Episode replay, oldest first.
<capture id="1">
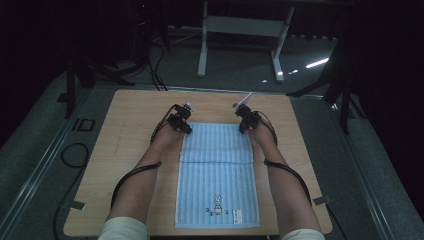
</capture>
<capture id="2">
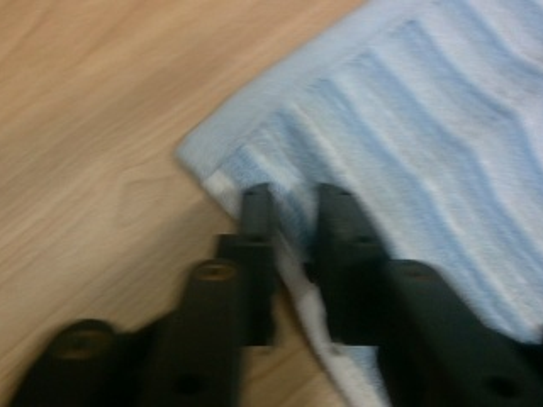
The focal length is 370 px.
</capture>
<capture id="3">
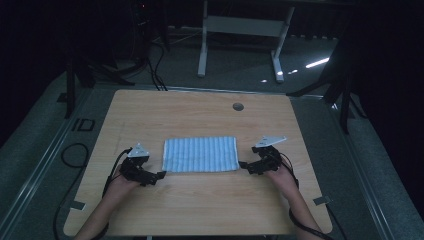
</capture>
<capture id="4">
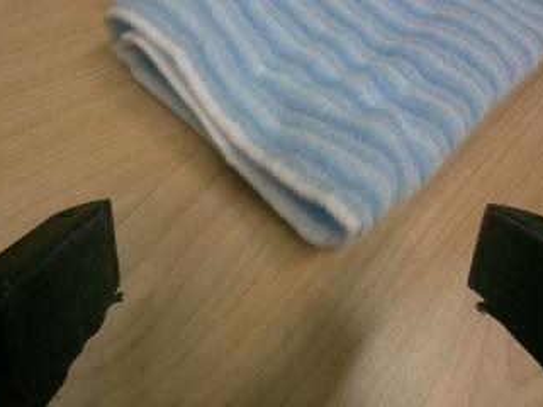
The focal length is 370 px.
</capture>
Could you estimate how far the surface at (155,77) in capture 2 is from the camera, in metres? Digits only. 0.119
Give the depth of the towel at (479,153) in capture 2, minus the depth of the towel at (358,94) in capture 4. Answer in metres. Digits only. -0.027
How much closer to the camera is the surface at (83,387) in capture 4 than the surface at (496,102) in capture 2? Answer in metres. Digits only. 0.021
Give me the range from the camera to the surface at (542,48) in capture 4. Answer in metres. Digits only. 0.182
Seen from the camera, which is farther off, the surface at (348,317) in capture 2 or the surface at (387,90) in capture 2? surface at (387,90) in capture 2
